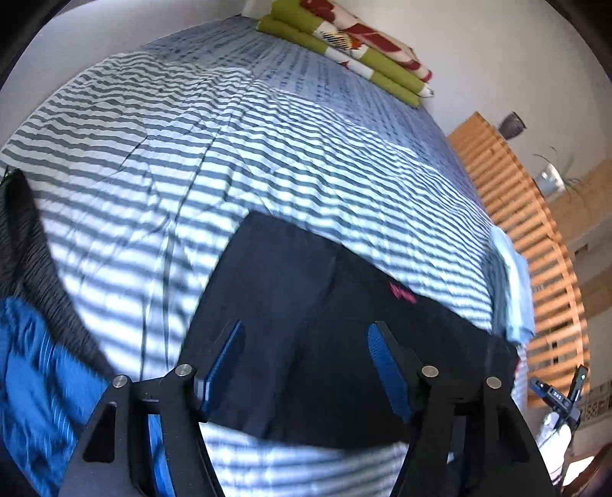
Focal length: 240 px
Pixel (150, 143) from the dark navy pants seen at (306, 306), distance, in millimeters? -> About 293 millimeters.
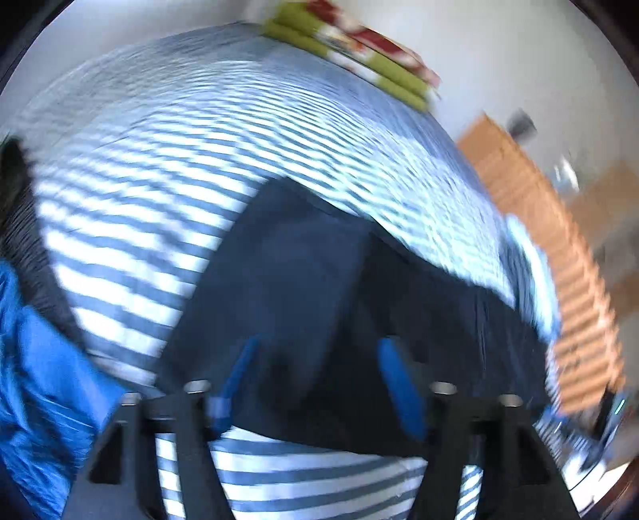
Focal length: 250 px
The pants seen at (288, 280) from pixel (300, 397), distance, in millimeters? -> About 95 millimeters.
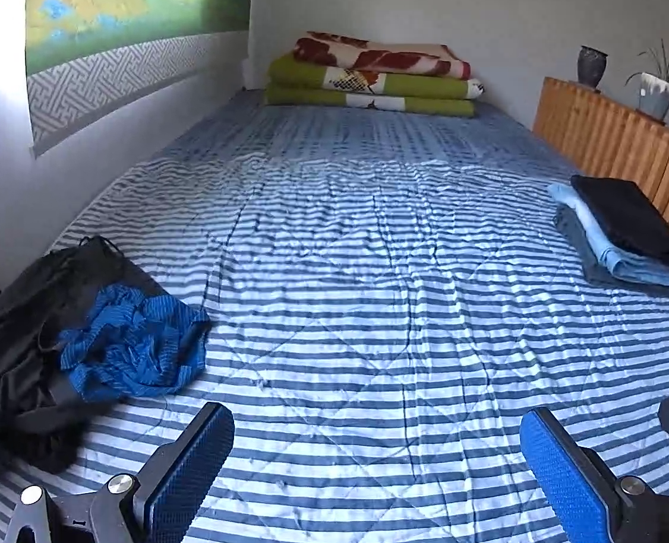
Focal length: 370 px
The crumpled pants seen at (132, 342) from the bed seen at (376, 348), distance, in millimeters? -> About 306 millimeters.
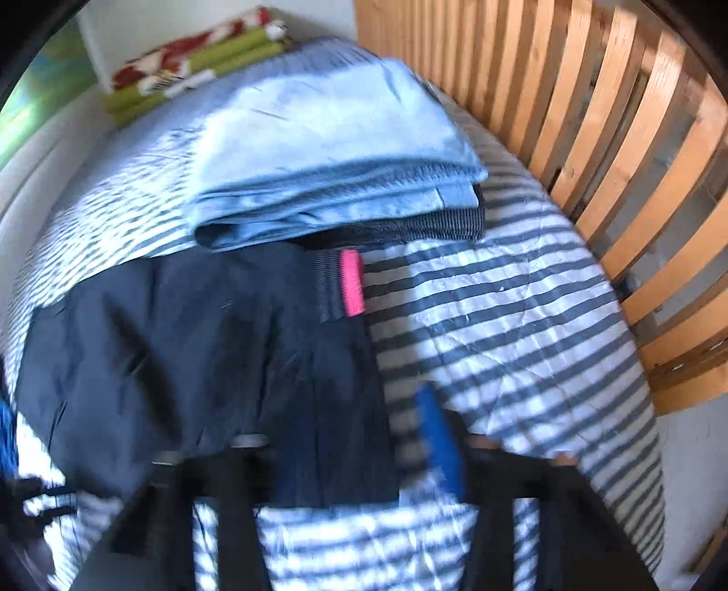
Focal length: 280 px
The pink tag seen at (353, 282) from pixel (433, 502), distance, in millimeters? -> About 167 millimeters.
